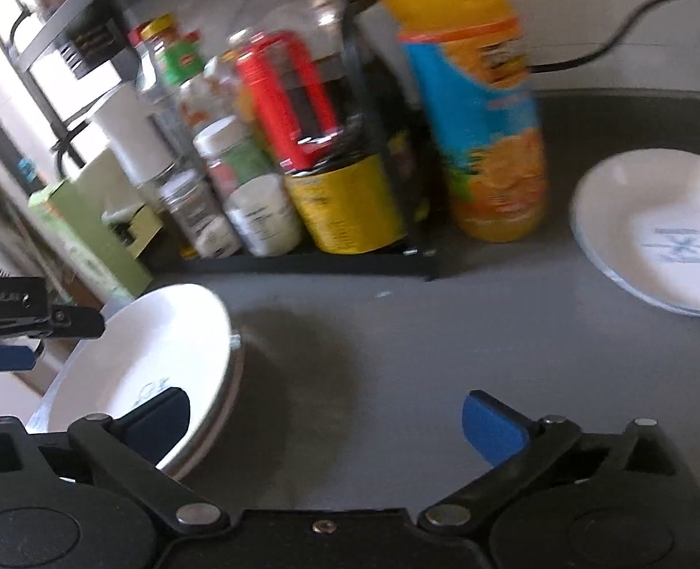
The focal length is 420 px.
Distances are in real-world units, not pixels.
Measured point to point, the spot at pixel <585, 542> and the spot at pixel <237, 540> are 0.05m apart.
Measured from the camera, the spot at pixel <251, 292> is 0.40m away.
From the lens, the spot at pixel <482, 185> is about 0.29m away.
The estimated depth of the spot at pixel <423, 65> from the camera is 0.24m.
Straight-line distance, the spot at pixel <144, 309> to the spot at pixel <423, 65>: 0.33m.
